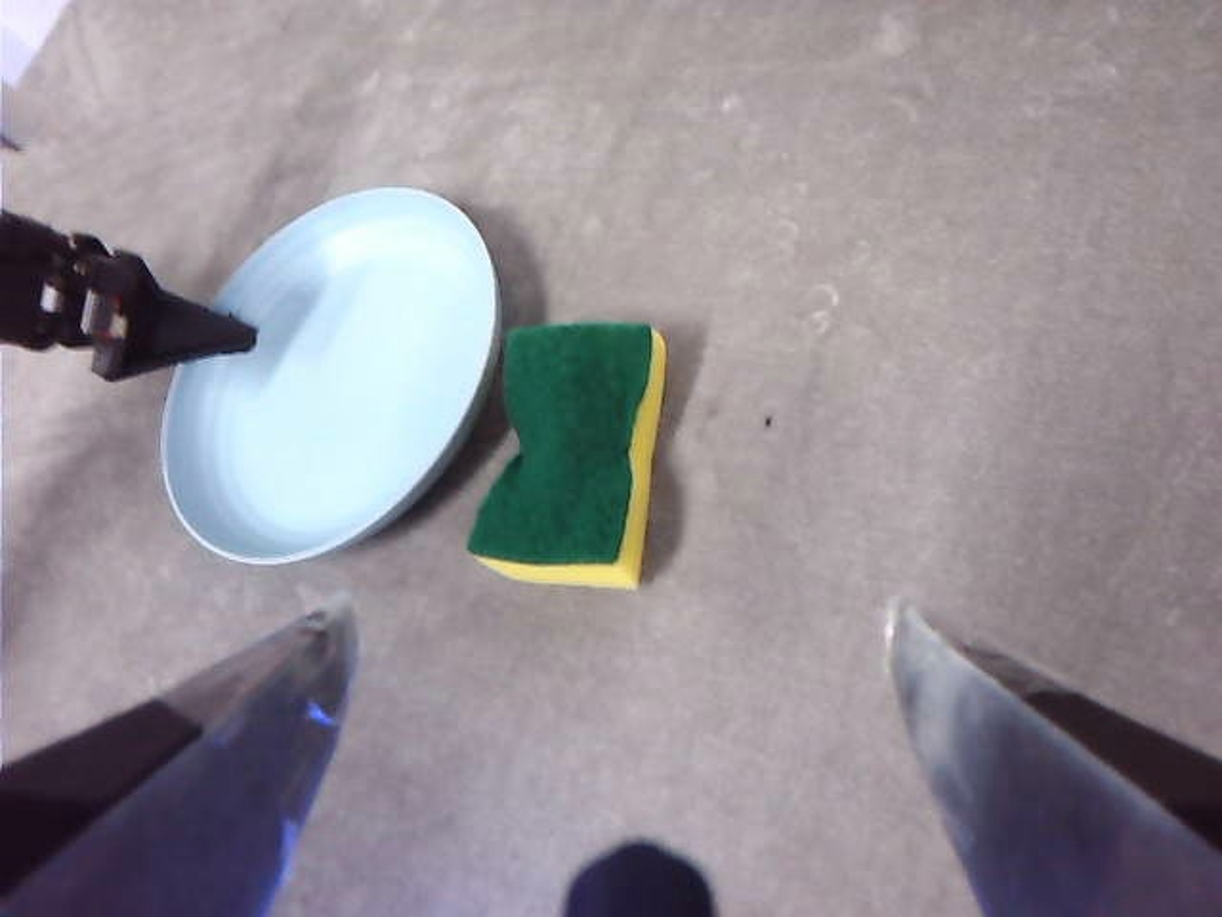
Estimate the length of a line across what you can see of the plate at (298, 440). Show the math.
Actual span ≈ 19.7 cm
Edge pixels: (233, 559), (436, 198)
Apparent span = √((436 - 233)² + (559 - 198)²) = 414 px
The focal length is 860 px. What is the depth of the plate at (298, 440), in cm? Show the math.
Distance from the camera = focal length · actual span / apparent span = 860 · 19.7 / 414 = 40.9 cm
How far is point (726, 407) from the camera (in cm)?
34.4
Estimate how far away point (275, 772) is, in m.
0.083
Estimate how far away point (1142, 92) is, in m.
0.320
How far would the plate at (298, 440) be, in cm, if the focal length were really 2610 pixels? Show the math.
Distance from the camera = focal length · actual span / apparent span = 2610 · 19.7 / 414 = 124.2 cm
